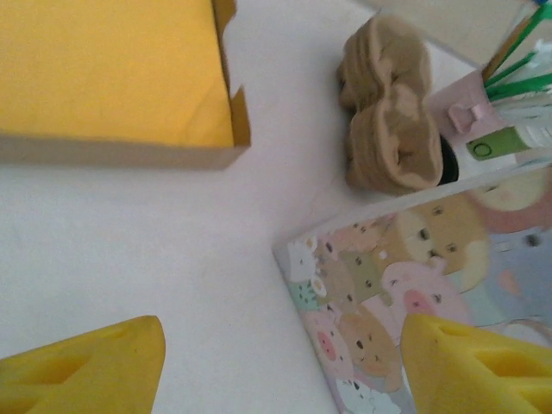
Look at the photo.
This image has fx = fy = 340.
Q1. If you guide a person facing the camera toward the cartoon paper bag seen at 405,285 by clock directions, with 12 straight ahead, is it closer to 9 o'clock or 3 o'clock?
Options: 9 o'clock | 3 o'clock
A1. 9 o'clock

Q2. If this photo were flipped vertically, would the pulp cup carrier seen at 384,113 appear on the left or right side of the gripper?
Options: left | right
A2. right

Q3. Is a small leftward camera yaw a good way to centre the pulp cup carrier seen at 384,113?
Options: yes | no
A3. no

